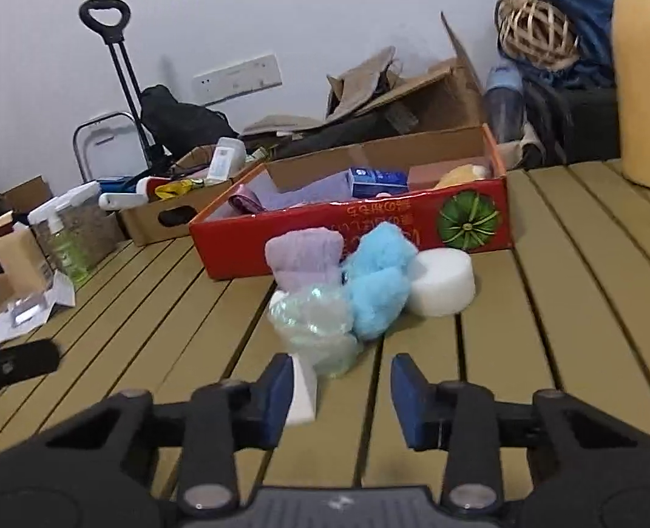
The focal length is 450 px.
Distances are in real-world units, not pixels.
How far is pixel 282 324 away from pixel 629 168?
44.0cm

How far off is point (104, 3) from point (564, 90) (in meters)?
1.06

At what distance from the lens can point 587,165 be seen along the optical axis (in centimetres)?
51.7

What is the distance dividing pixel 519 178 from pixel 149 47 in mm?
1094

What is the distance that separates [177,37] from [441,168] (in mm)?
948

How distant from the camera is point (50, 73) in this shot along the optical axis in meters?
1.20

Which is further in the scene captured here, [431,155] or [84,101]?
[84,101]

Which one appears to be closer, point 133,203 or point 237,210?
point 237,210

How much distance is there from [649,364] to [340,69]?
1.03 metres

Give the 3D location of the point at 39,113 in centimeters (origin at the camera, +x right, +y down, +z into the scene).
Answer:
(-99.4, -51.6, 127.6)

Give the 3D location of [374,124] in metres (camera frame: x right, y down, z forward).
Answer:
(0.072, -0.205, 0.641)

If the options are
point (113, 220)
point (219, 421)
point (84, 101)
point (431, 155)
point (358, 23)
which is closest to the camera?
point (219, 421)

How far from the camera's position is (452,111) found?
2.331 feet

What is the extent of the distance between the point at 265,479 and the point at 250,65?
110.6cm

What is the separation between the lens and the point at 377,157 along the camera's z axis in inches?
23.77

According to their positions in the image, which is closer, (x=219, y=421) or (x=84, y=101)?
(x=219, y=421)

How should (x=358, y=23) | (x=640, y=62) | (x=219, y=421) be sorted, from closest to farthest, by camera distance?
1. (x=219, y=421)
2. (x=640, y=62)
3. (x=358, y=23)

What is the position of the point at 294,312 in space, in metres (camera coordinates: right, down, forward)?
(-0.020, 0.032, 0.301)

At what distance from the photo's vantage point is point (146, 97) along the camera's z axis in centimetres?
98.4

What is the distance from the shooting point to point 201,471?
0.208 ft

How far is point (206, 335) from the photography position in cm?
39.8

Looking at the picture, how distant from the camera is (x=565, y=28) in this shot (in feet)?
2.49

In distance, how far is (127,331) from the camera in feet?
1.47
